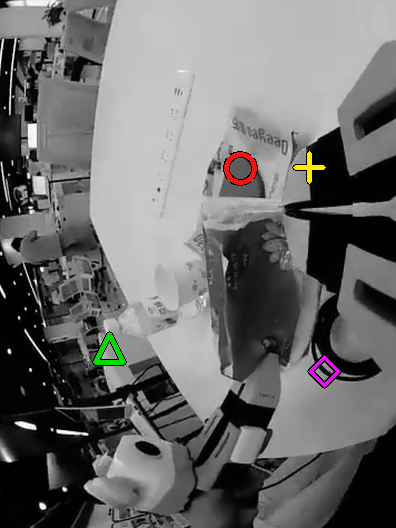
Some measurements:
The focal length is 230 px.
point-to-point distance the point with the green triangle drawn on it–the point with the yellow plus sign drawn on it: 86 in
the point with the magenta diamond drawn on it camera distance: 10 in
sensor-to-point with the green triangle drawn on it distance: 76 in
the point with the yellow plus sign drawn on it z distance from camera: 3 in
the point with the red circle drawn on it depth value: 11 in
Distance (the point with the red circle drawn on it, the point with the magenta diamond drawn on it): 11 in
